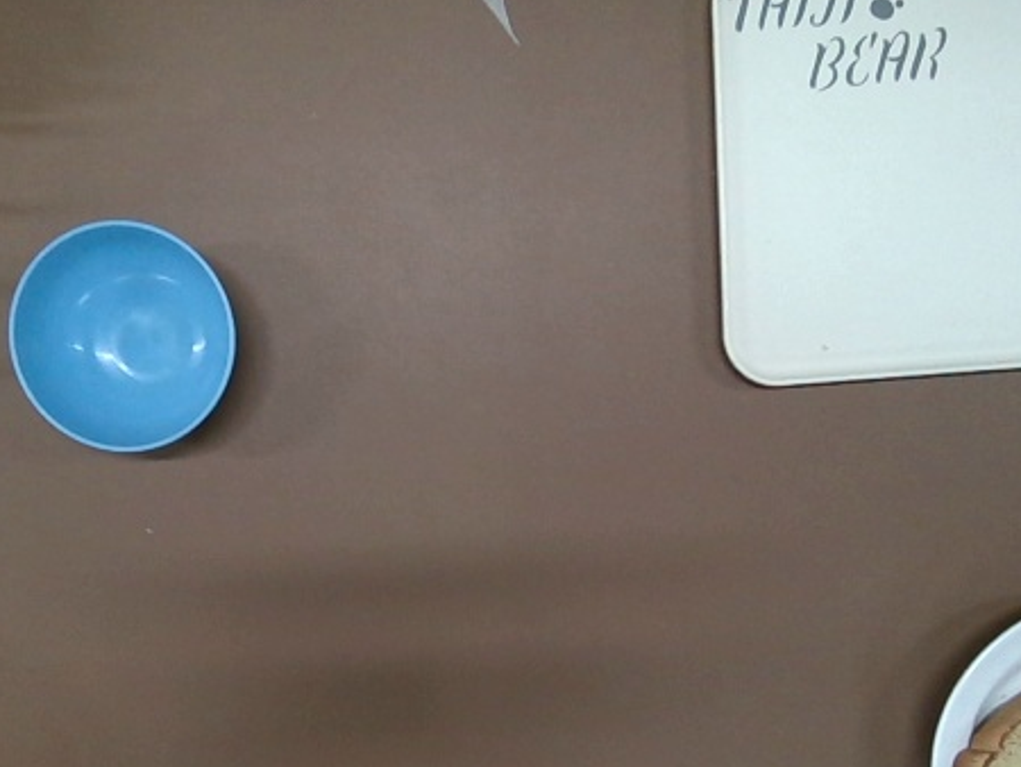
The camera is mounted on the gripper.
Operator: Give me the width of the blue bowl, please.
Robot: 13.2 cm
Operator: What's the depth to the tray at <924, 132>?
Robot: 53.9 cm
